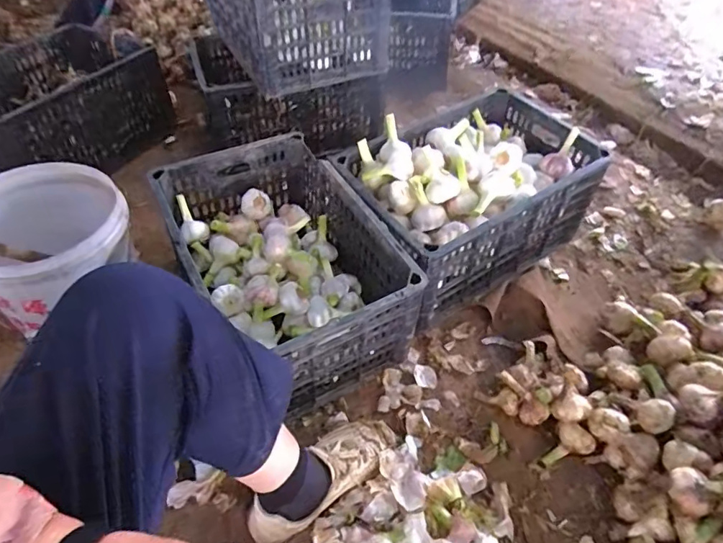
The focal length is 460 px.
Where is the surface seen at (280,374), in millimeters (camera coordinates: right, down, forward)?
(-95, 121, 546)

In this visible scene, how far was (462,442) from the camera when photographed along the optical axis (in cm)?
73.5

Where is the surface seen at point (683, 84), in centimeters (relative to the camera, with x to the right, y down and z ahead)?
(92.2, -53.5, 132.7)

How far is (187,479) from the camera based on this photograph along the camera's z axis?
0.665 meters

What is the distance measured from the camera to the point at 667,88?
1314 mm

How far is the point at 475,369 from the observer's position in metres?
0.844

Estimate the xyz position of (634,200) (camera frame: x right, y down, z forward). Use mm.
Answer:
(654, -170, 1108)

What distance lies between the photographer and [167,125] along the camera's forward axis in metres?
1.176

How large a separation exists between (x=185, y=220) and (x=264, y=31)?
39.2 cm

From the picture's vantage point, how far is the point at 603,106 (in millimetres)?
1334

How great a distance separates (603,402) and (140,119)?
114.3 centimetres

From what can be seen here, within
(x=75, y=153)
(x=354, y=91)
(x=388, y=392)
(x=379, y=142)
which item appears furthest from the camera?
(x=354, y=91)

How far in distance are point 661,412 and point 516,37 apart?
130.9 cm

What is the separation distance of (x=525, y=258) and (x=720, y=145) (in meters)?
0.669

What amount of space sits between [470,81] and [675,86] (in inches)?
22.68

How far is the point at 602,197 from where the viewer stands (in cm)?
110.7

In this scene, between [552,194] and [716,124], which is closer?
[552,194]

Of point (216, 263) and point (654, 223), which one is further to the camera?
point (654, 223)

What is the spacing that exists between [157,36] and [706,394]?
5.104 ft

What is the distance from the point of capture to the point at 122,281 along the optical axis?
40.3 centimetres

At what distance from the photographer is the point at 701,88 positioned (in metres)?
1.324

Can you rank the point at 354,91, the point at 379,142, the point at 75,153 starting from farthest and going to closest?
the point at 354,91
the point at 75,153
the point at 379,142
